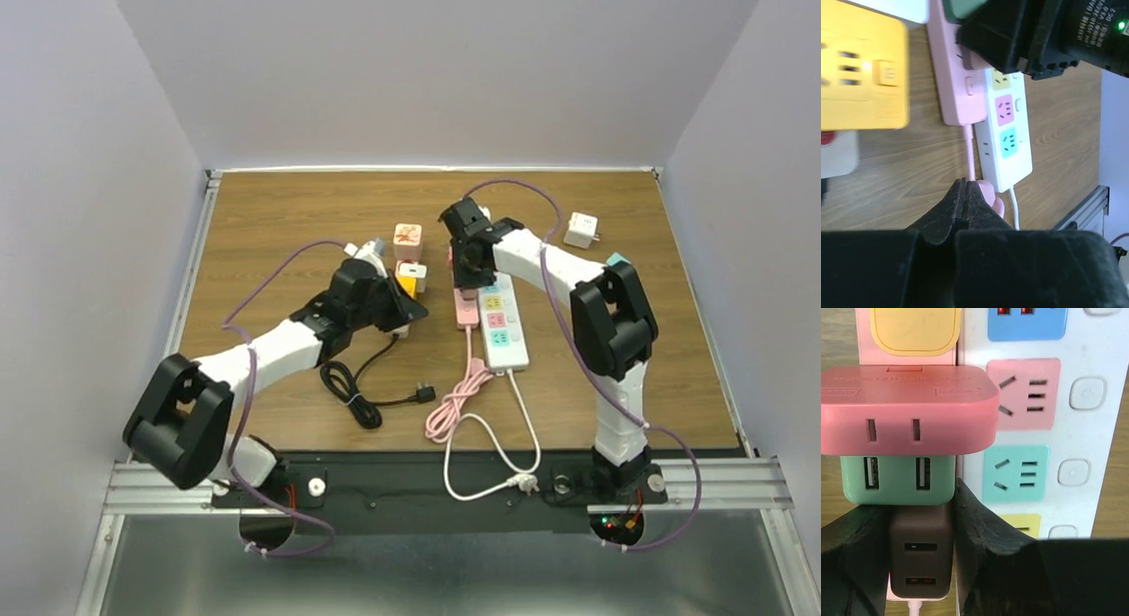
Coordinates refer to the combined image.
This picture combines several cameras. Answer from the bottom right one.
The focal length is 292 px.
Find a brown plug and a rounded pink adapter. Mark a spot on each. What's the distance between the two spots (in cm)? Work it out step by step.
Brown plug: pixel (922, 564), depth ≈ 11.2 cm
Rounded pink adapter: pixel (896, 414), depth ≈ 8.4 cm
Offset across the image ≈ 5.5 cm
Depth offset = 11.2 - 8.4 = 2.8 cm
Total distance = sqrt(offset across the image^2 + depth offset^2) = sqrt(5.5^2 + 2.8^2) = 6.2 cm
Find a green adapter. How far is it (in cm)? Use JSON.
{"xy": [899, 480], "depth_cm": 10.3}
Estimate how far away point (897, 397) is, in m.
0.087
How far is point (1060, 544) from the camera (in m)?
0.034
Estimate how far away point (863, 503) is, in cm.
10.8
